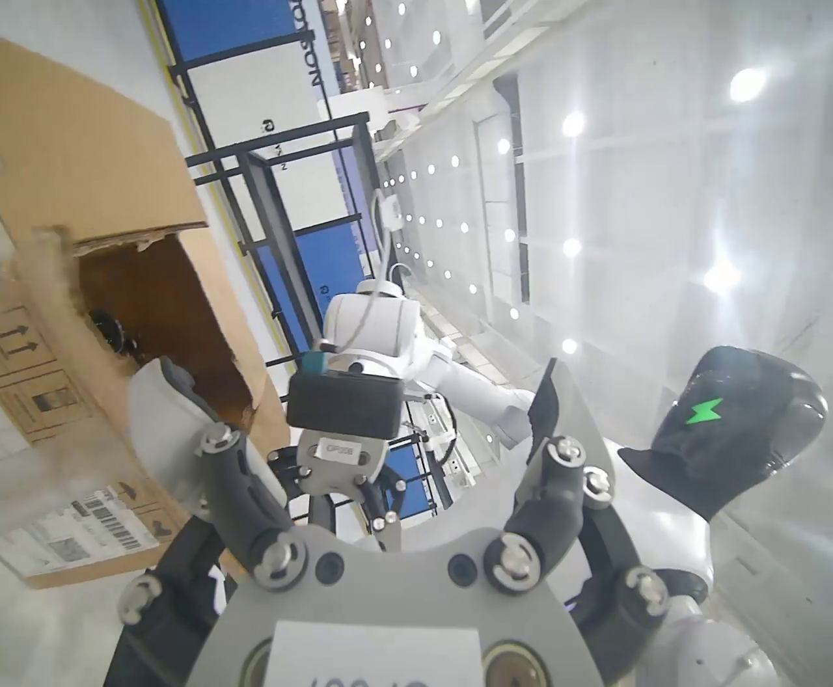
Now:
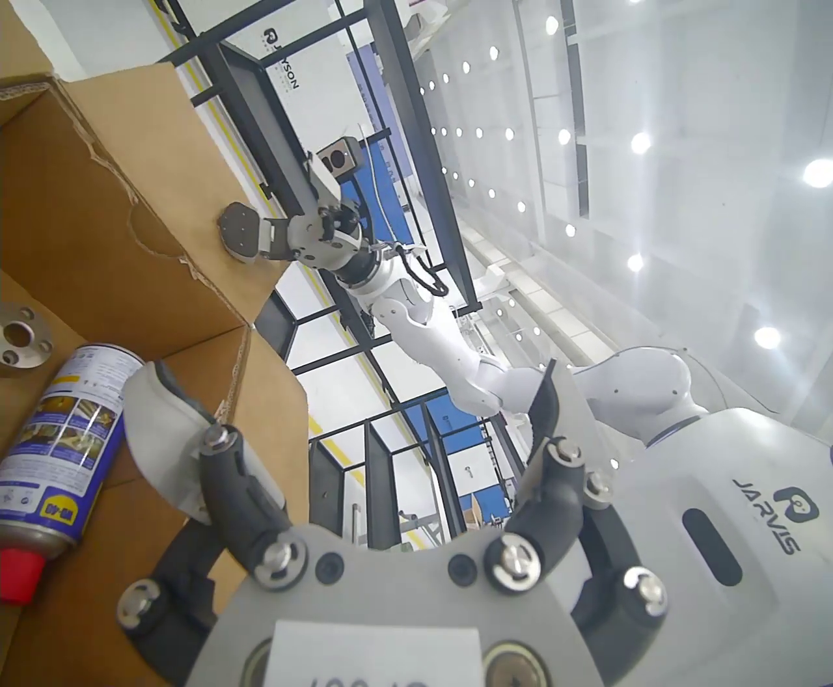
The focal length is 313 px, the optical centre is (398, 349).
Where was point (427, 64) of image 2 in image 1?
[399, 161]
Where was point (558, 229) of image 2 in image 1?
[503, 311]
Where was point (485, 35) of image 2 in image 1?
[449, 145]
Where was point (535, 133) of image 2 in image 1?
[486, 230]
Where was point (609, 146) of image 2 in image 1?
[545, 247]
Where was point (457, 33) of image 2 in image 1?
[427, 143]
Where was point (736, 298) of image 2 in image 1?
[652, 379]
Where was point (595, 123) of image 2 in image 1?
[535, 228]
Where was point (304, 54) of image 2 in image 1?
[297, 144]
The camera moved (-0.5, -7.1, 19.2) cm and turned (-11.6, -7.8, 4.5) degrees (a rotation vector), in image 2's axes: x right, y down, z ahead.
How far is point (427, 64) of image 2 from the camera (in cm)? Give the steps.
Match in image 1: (399, 161)
Lens distortion: too large to triangulate
Depth ~ 527.5 cm
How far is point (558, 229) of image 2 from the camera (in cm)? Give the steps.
Match in image 1: (503, 311)
Lens distortion: small
With the camera's turn undone = (503, 311) rotated by (11.6, 7.8, -4.5) degrees = (554, 229)
Disparity in x = 554 - 558 = -4 px, too small to triangulate
Depth ~ 543.9 cm
